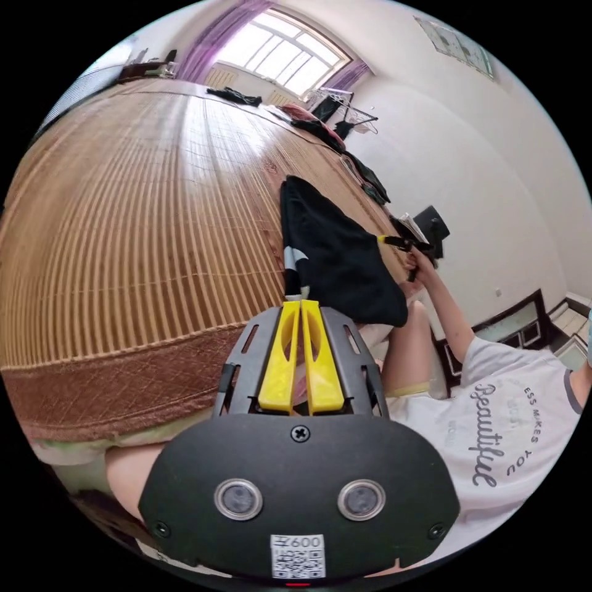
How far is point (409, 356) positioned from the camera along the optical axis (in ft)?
1.71

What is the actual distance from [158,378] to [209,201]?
270mm

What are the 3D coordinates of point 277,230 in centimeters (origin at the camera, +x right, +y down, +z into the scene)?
(-4.2, -13.6, 31.2)

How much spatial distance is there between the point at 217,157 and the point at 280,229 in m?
0.25

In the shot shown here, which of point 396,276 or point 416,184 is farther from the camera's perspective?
point 416,184

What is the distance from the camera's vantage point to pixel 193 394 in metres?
0.14

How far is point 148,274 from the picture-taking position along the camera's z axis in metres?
0.15

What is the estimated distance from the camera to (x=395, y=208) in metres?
2.70

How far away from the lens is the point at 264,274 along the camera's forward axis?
254 mm

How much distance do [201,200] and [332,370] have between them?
0.31 m

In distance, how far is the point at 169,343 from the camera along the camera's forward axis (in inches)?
5.70

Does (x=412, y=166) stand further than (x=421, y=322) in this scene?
Yes

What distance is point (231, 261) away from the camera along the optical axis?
0.23 meters

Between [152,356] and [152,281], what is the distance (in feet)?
0.27

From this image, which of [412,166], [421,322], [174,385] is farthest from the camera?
[412,166]

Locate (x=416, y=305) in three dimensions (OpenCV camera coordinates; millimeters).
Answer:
(491, 15, 632)

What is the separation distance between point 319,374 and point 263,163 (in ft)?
1.80

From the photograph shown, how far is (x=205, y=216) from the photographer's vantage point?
227mm

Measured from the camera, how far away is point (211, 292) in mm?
195

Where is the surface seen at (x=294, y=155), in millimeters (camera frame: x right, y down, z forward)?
(-22, -622, 582)

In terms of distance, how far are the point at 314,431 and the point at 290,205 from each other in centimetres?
35.8

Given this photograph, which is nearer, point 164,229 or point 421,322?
point 164,229

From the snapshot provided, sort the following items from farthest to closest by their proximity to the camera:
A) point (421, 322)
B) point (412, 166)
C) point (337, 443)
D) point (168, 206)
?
1. point (412, 166)
2. point (421, 322)
3. point (168, 206)
4. point (337, 443)
